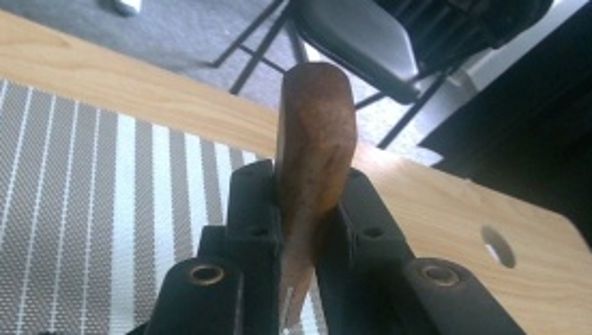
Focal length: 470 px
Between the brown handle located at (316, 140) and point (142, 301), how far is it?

173 millimeters.

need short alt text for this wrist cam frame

A black gripper holds a brown handle upright over a light wood-look table with a striped mat, with a dark folding chair behind.

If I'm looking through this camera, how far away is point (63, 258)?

205 millimeters.

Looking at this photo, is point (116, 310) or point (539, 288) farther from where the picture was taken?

Point (539, 288).

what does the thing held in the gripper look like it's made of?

It looks like brown wood with a smooth finish.

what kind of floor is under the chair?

It looks like a grey carpeted floor.

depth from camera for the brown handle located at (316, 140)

78 millimeters.

